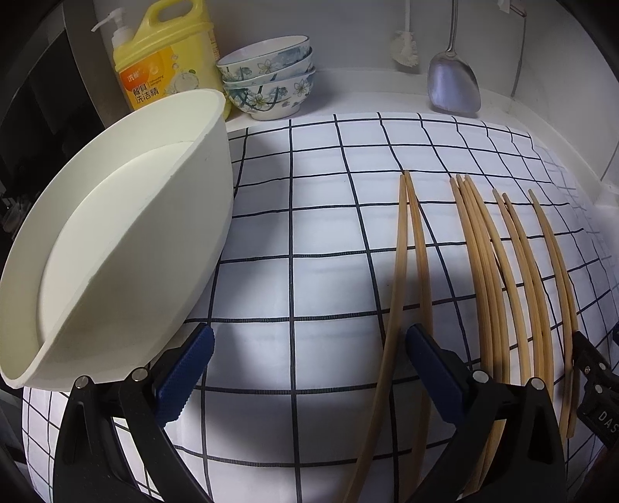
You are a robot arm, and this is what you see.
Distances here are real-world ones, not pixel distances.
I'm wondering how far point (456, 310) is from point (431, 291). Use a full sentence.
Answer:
A straight line from point (431, 291) to point (456, 310) would be 0.8 in long.
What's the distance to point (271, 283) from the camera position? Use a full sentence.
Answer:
Seen from the camera, point (271, 283) lies at a depth of 5.3 in.
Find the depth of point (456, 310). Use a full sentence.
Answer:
From where the picture was taken, point (456, 310) is about 4.5 in away.
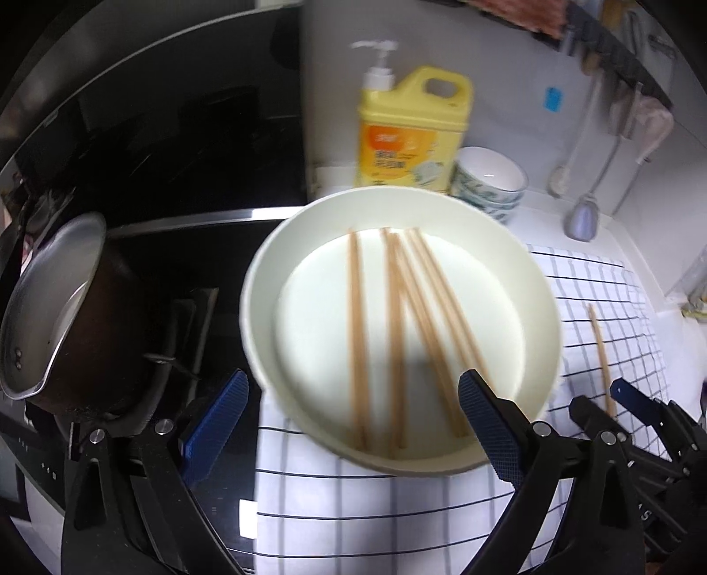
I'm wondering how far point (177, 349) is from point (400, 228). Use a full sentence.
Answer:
A straight line from point (400, 228) to point (177, 349) would be 11.3 in long.
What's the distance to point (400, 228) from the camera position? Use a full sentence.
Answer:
Seen from the camera, point (400, 228) lies at a depth of 13.0 in.
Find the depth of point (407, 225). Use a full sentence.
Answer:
From where the picture was taken, point (407, 225) is about 12.9 in away.
